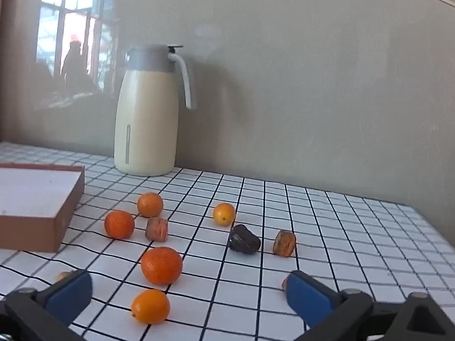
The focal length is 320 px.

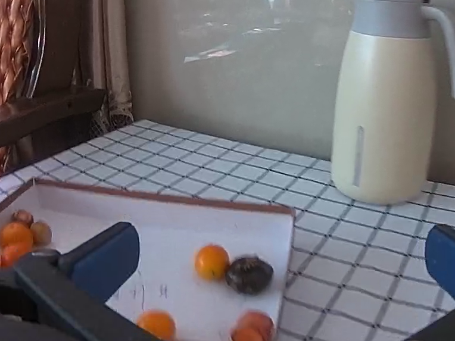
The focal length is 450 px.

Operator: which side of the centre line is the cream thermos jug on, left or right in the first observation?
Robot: left
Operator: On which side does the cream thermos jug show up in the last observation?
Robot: right
